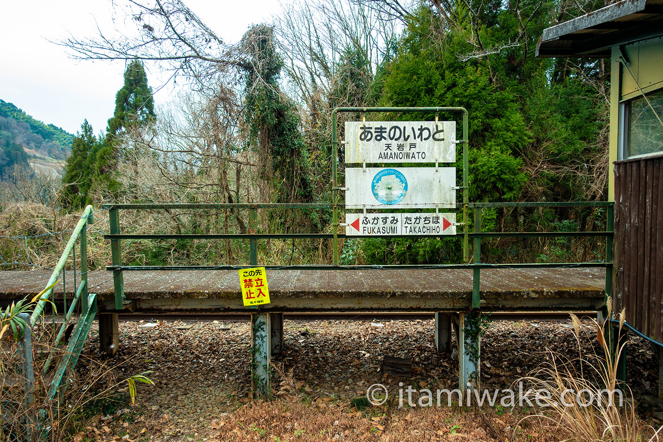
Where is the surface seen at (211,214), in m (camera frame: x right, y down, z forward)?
(-3.42, -0.20, 11.05)

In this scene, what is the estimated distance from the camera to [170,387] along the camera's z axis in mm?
4613

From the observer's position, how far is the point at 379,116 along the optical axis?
9.02 m

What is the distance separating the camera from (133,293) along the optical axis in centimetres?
400

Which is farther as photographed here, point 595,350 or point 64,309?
point 595,350

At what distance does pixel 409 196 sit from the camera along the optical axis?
415cm

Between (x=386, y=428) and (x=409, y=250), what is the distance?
15.3 feet

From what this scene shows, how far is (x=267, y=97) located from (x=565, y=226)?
26.0ft

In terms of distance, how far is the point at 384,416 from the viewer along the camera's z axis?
12.6ft

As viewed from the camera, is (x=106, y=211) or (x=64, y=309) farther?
(x=106, y=211)

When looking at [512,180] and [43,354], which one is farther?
[512,180]

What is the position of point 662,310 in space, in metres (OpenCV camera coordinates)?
(2.78, 0.76, 3.27)

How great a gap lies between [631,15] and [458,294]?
299cm

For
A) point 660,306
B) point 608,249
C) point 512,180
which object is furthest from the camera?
point 512,180

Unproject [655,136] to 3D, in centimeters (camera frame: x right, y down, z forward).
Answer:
(311, -81, 373)

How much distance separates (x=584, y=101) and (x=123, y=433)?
1088 cm

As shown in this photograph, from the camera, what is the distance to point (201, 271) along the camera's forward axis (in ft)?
18.1

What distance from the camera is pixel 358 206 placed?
413cm

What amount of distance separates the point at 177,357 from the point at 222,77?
7986 millimetres

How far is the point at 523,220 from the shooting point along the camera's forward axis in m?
8.69

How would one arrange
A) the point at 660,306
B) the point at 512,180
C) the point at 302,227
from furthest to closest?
the point at 302,227 → the point at 512,180 → the point at 660,306

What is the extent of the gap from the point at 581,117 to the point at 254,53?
8280 mm

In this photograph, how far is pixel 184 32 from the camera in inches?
422
